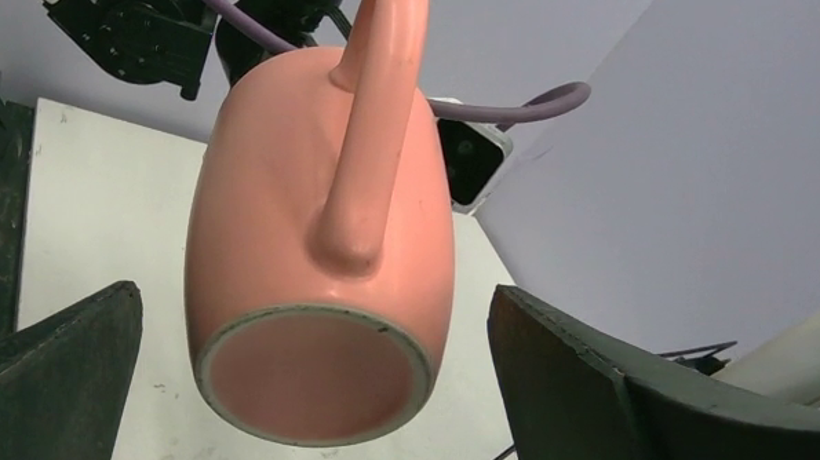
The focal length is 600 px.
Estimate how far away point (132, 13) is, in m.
0.299
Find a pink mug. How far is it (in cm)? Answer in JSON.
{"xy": [320, 222], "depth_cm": 12.9}
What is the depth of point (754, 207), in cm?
68.4
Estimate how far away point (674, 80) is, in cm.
78.8
